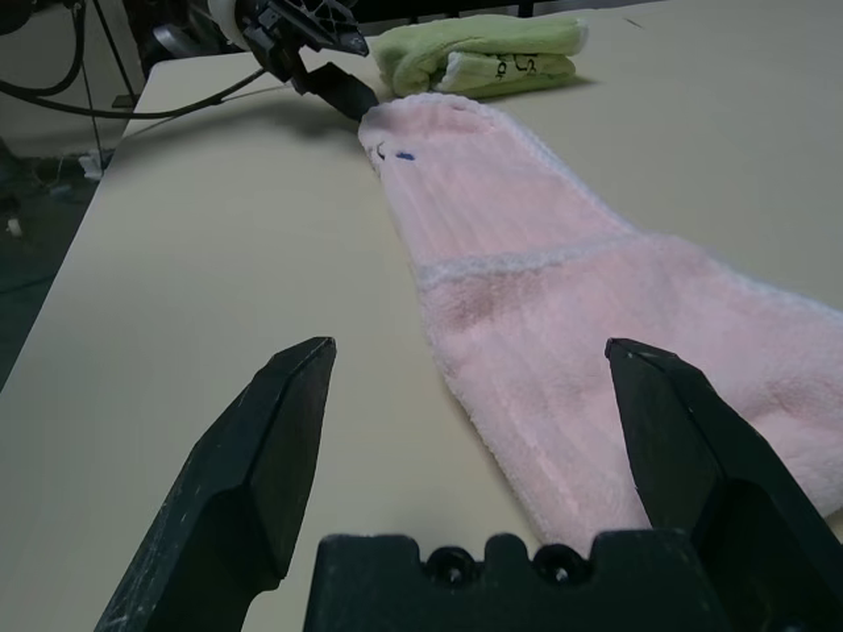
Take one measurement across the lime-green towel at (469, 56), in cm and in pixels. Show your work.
Actual span ≈ 17.8 cm
Opposite edges: (374, 56), (568, 56)
Apparent span = 568 - 374 = 194 px
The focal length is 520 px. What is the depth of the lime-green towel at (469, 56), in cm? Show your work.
Depth = focal length · actual span / apparent span = 520 · 17.8 / 194 = 47.7 cm
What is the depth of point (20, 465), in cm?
18.0
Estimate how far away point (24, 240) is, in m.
1.531
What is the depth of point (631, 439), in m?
0.108
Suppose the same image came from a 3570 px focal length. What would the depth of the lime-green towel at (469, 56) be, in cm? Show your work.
Depth = focal length · actual span / apparent span = 3570 · 17.8 / 194 = 327.6 cm
